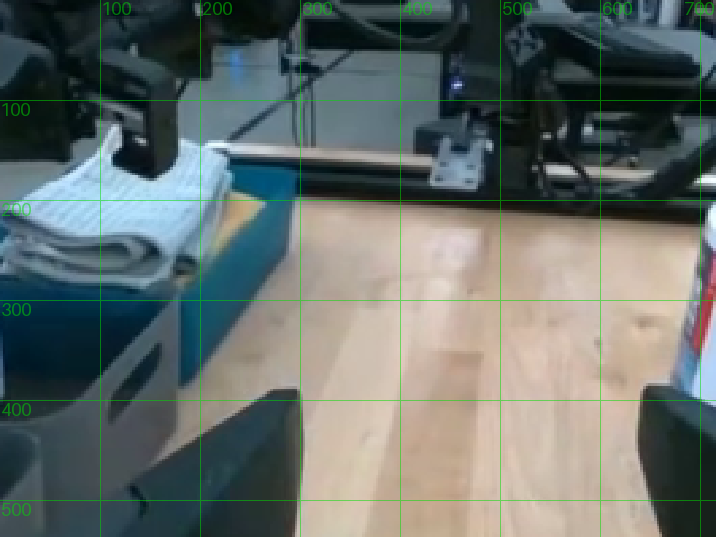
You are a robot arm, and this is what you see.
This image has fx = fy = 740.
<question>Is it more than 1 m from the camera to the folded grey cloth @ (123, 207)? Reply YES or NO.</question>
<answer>NO</answer>
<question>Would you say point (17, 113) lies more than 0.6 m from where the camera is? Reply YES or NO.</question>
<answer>NO</answer>
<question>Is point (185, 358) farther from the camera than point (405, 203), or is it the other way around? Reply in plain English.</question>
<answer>Point (405, 203) is the more distant one.</answer>
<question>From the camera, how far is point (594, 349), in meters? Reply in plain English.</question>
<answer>Roughly 0.498 m from the viewpoint.</answer>
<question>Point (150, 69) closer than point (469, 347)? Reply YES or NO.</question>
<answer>YES</answer>
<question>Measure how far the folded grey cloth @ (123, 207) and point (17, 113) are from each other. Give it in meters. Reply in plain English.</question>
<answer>That's roughly 0.163 m.</answer>
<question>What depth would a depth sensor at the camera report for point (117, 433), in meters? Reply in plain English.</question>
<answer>0.350 m.</answer>
